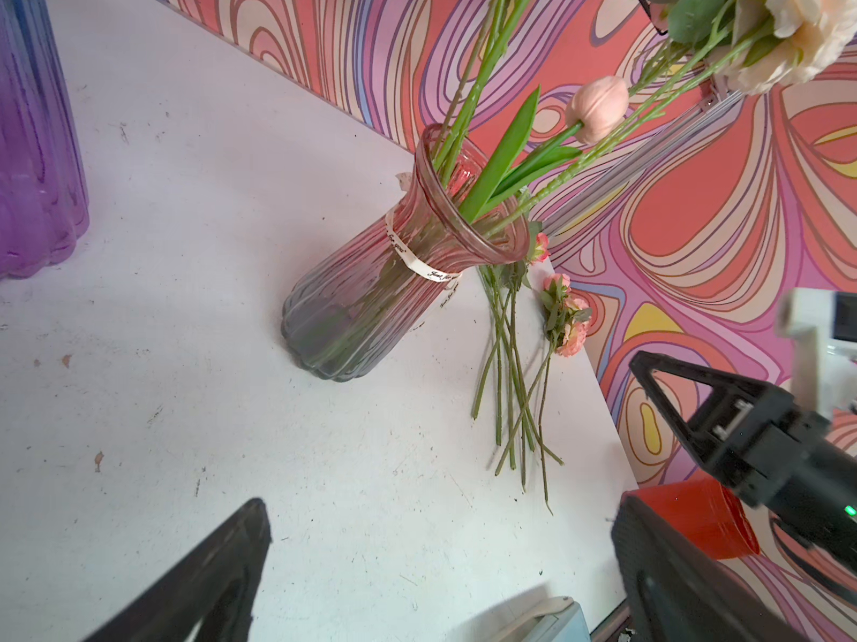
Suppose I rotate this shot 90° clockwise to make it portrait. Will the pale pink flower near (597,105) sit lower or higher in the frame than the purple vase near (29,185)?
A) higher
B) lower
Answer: B
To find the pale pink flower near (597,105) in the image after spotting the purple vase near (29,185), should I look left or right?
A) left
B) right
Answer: B
